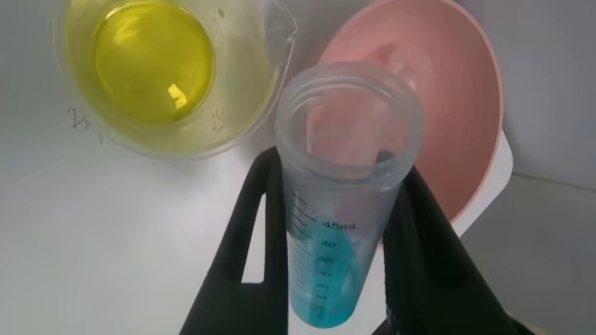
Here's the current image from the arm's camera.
Q: Depth to the spot at pixel (x=343, y=225), please. Use millimeters. Just the number.
A: 105
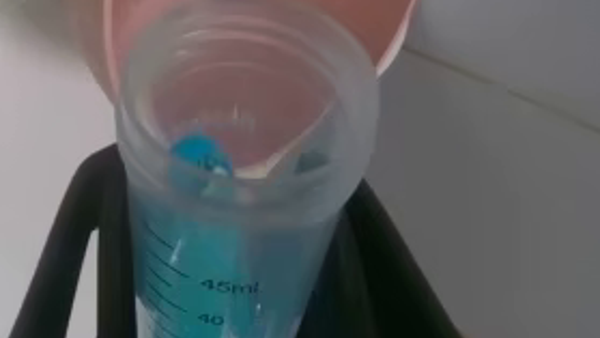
Q: Depth to the tube at (x=226, y=304), please. Use millimeters. Just the number.
A: 107
